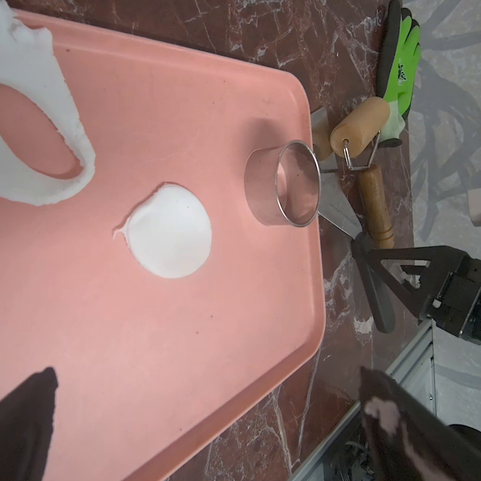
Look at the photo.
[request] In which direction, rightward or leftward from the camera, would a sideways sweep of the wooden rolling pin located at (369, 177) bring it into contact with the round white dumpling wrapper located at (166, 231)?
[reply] Leftward.
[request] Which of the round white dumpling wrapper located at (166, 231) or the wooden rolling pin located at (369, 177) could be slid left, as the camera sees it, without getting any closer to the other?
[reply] The round white dumpling wrapper.
